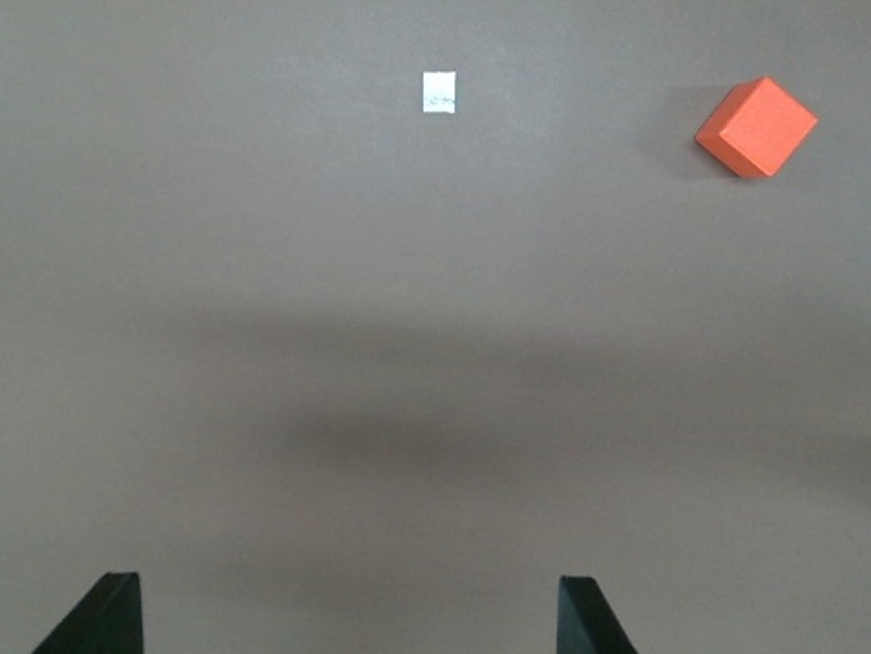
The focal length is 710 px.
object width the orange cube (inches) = 2.3
